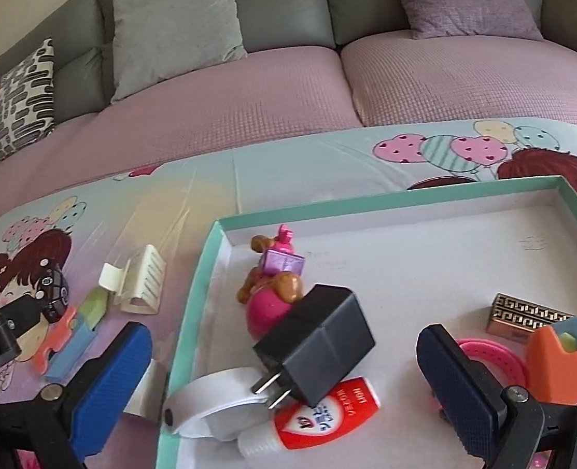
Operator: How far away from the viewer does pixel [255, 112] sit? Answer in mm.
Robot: About 468 mm.
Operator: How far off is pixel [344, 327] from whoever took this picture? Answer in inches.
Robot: About 5.9 in.
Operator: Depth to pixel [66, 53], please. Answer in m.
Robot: About 0.837 m.
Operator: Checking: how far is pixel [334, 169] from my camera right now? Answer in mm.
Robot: About 303 mm.
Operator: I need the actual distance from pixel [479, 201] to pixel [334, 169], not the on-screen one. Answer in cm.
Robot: About 14.1 cm.
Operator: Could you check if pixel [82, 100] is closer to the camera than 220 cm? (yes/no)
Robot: Yes.
